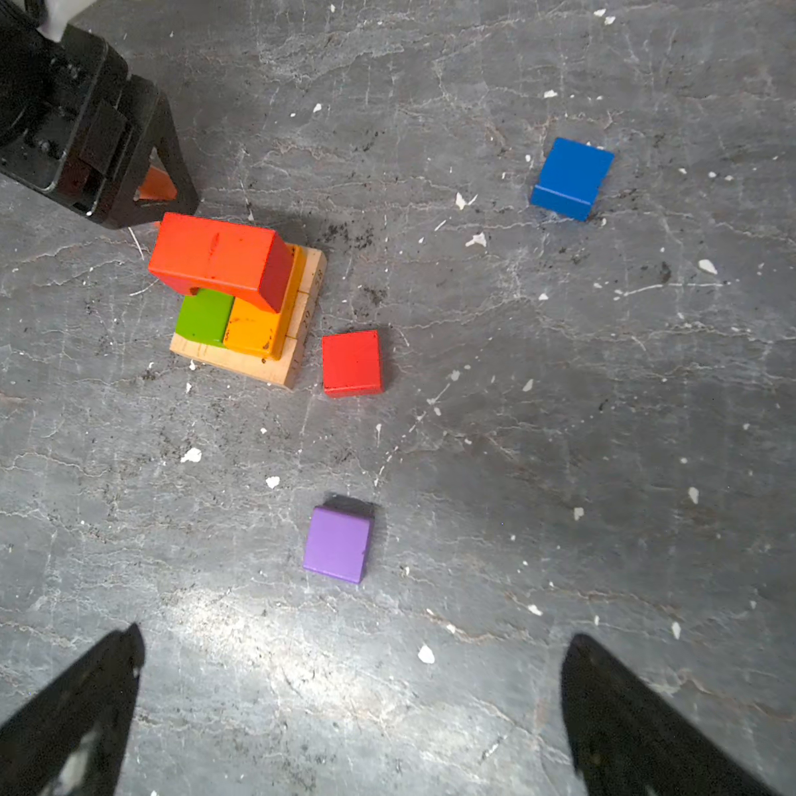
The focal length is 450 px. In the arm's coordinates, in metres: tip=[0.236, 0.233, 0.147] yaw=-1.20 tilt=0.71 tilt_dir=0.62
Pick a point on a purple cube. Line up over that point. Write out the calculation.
Purple cube: at (339, 532)
Where the gripper would land: (403, 566)
Error right in the picture ~ -0.030 m
Error up in the picture ~ 0.017 m
Picture right, in the arm's axes = (cos(yaw), sin(yaw)) = (cos(-1.20), sin(-1.20)) = (0.362, -0.932)
Picture up, in the arm's axes = (-sin(yaw), cos(yaw)) = (0.932, 0.362)
Move = error right * picture right + error up * picture up = -0.030 * (0.362, -0.932) + 0.017 * (0.932, 0.362) = (0.005, 0.034) m
Goal = tip + move = (0.236, 0.233) + (0.005, 0.034) = (0.241, 0.267) m
Length of the move = sqrt(0.005**2 + 0.034**2) = 0.034 m
Lined up to begin with (within 0.02 m)? 0.034 >= 0.02, so no
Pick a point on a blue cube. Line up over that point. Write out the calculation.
Blue cube: at (578, 164)
Where the gripper would land: (403, 566)
Error right in the picture ~ 0.098 m
Error up in the picture ~ 0.187 m
Picture right, in the arm's axes = (cos(yaw), sin(yaw)) = (cos(-1.20), sin(-1.20)) = (0.362, -0.932)
Picture up, in the arm's axes = (-sin(yaw), cos(yaw)) = (0.932, 0.362)
Move = error right * picture right + error up * picture up = 0.098 * (0.362, -0.932) + 0.187 * (0.932, 0.362) = (0.210, -0.024) m
Goal = tip + move = (0.236, 0.233) + (0.210, -0.024) = (0.446, 0.209) m
Length of the move = sqrt(0.210**2 + (-0.024)**2) = 0.211 m
Lined up to begin with (within 0.02 m)? 0.211 >= 0.02, so no
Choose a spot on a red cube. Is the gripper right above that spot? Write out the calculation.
Red cube: at (353, 357)
Where the gripper would land: (403, 566)
Error right in the picture ~ -0.021 m
Error up in the picture ~ 0.100 m
Picture right, in the arm's axes = (cos(yaw), sin(yaw)) = (cos(-1.20), sin(-1.20)) = (0.362, -0.932)
Picture up, in the arm's axes = (-sin(yaw), cos(yaw)) = (0.932, 0.362)
Move = error right * picture right + error up * picture up = -0.021 * (0.362, -0.932) + 0.100 * (0.932, 0.362) = (0.086, 0.056) m
Goal = tip + move = (0.236, 0.233) + (0.086, 0.056) = (0.322, 0.289) m
Length of the move = sqrt(0.086**2 + 0.056**2) = 0.103 m
Lined up (within 0.02 m)? 0.103 >= 0.02, so no
